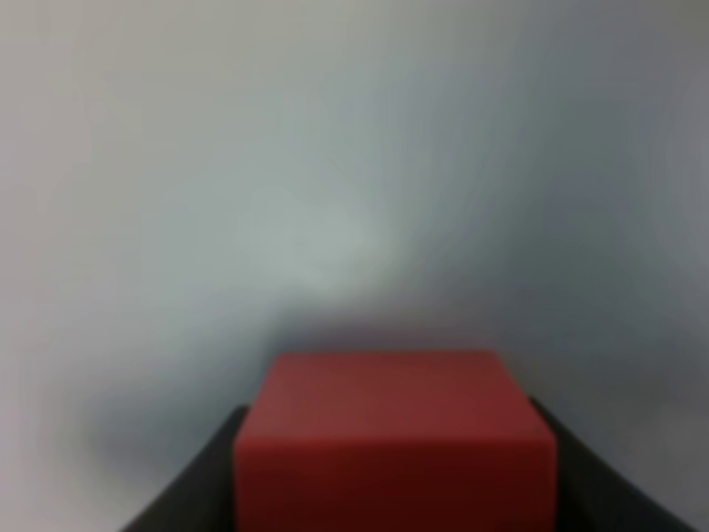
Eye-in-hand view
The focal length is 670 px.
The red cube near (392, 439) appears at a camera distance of 107 mm.
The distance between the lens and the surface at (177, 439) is 149 mm.
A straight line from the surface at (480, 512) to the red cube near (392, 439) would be 18 mm long.
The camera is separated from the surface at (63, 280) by 145 mm.
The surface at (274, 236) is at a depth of 140 mm.
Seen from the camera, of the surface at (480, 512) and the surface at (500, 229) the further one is the surface at (500, 229).
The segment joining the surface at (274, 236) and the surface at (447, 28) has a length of 54 mm.
